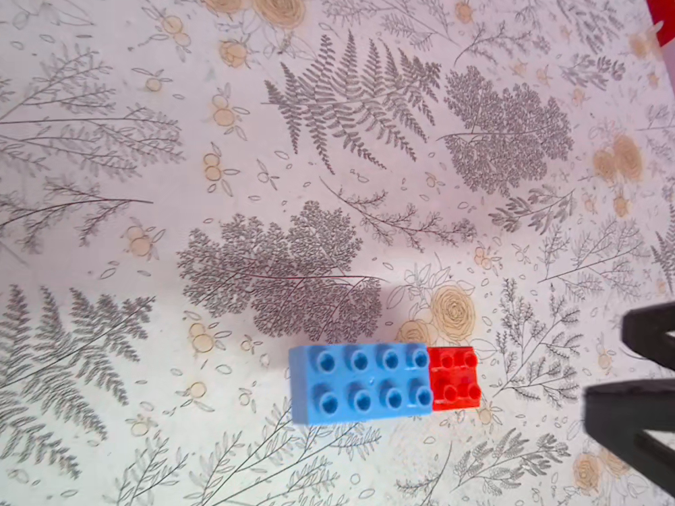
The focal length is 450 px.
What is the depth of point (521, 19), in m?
0.425
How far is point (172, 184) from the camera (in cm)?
26.3
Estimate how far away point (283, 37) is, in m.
0.313
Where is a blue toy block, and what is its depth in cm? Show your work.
Position in the image: (385, 384)
Endpoints: (291, 386), (430, 379)
Apparent size = sqrt((430 - 291)^2 + (386 - 379)^2) = 139 px
Physical size ≈ 6.6 cm
Depth = focal length * physical size / apparent size = 450 * 6.6 / 139 = 21.4 cm
